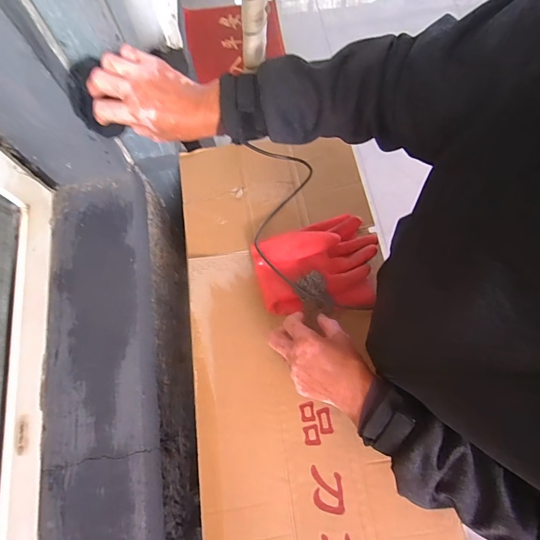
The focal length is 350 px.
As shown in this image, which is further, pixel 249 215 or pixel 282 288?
pixel 249 215

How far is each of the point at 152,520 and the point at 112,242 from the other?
40.9 cm

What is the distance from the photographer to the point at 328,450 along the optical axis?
1.593 ft

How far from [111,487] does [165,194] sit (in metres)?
0.538

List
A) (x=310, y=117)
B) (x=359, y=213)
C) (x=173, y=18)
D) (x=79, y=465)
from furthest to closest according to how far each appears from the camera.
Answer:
(x=173, y=18) → (x=359, y=213) → (x=79, y=465) → (x=310, y=117)

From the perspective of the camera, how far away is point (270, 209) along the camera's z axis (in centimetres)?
63.3

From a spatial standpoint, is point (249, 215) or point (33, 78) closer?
point (33, 78)

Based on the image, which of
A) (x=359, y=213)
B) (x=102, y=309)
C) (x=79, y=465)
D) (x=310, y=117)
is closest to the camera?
(x=310, y=117)

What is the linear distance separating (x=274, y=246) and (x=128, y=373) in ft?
0.953

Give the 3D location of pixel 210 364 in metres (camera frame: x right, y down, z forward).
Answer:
(-0.088, 0.140, 0.522)

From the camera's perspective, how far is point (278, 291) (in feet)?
1.793

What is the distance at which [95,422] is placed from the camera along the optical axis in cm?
49.3

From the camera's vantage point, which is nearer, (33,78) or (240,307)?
(33,78)

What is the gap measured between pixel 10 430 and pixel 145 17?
0.725m

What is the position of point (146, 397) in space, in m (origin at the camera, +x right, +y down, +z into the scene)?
(-0.182, 0.188, 0.521)

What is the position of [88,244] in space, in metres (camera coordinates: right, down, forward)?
(-0.298, -0.042, 0.581)

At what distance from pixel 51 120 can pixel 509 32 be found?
52.6 centimetres

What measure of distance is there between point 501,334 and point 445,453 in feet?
0.553

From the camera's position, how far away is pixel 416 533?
1.444 feet

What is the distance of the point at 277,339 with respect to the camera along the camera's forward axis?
477mm

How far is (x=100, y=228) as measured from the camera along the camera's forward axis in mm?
589

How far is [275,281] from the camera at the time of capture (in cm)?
55.3

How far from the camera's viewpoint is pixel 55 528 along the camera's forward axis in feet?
1.487
